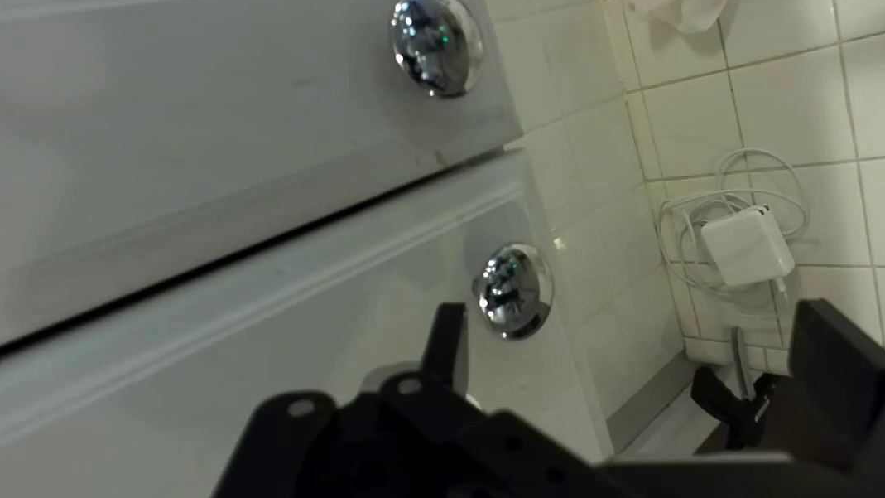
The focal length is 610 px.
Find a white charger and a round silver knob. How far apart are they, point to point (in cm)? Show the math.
White charger: pixel (745, 243), depth ~ 66.4 cm
Round silver knob: pixel (436, 40), depth ~ 17.1 cm
Offset across the image ~ 27.5 cm
Depth offset = 66.4 - 17.1 = 49.3 cm
Total distance = sqrt(offset across the image**2 + depth offset**2) = sqrt(27.5**2 + 49.3**2) = 56.5 cm
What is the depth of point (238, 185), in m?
0.150
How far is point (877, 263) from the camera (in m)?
0.604
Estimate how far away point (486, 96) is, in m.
0.204
